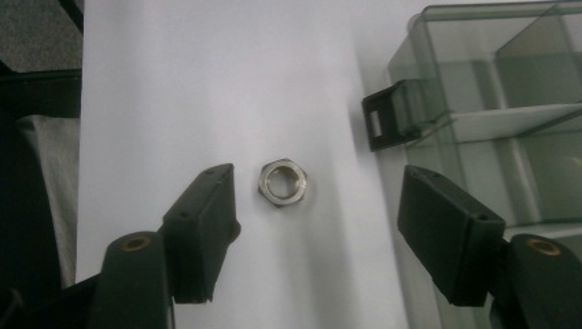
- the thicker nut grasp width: 2 cm
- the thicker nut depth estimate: 13 cm
